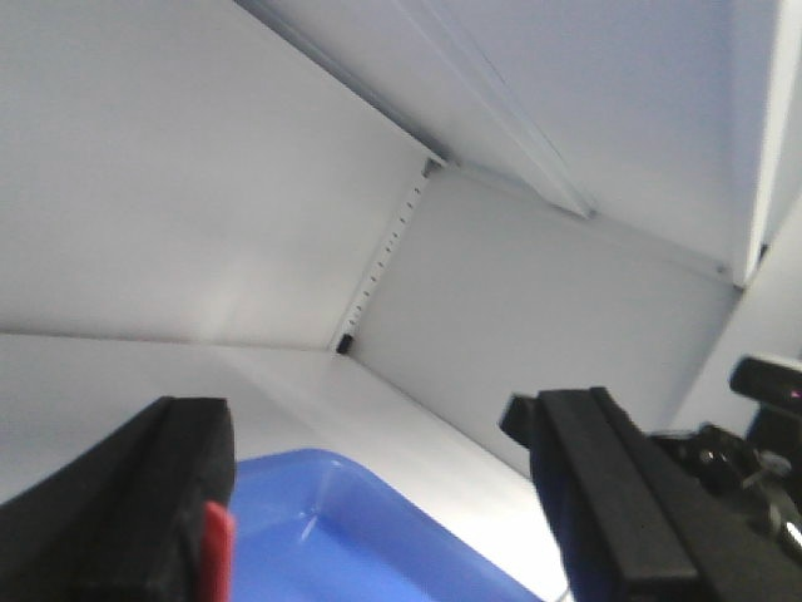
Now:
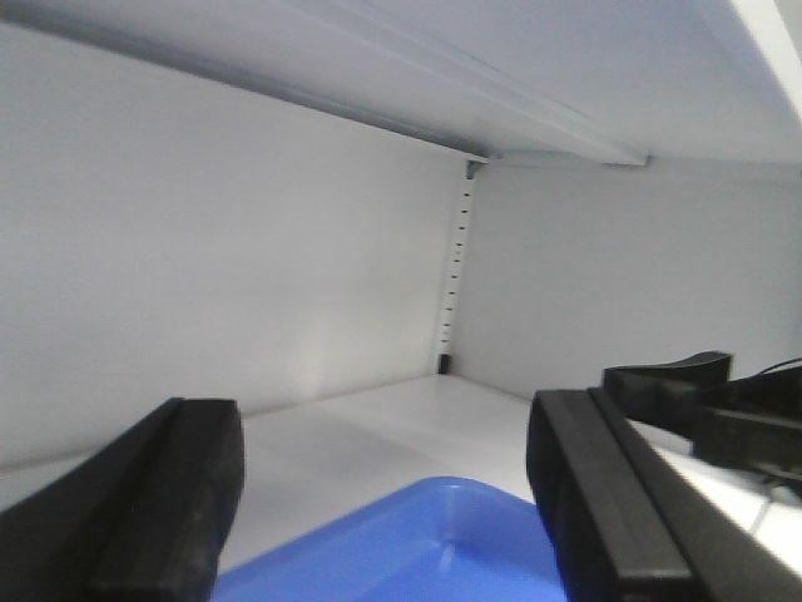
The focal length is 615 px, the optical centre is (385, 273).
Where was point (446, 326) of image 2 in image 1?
[358, 309]
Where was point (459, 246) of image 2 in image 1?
[394, 236]
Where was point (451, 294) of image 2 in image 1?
[372, 280]
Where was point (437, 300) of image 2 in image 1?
[358, 281]
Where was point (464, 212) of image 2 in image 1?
[409, 206]
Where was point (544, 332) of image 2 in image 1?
[448, 342]
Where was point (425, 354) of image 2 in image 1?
[330, 330]
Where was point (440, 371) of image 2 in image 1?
[339, 350]
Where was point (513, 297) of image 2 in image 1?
[429, 301]
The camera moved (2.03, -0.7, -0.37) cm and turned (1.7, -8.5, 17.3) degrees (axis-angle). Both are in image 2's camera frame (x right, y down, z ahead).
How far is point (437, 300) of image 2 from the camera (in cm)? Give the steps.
Same point in image 1: (358, 281)
Lens distortion: small
Without the rotation = (358, 281) rotated by (-1.7, 8.5, -17.3) degrees = (455, 293)
Shift in x = 455 - 437 = 18 px
Pixels from centre = 455 - 385 = 70 px
Depth = (focal length * move right - pixels from centre * move ahead) / shift = (615 * 2.03 - 70 * (-0.37)) / 18 = (1248.45 - (-25.9)) / 18 = 1274.35 / 18 = 70.8 cm
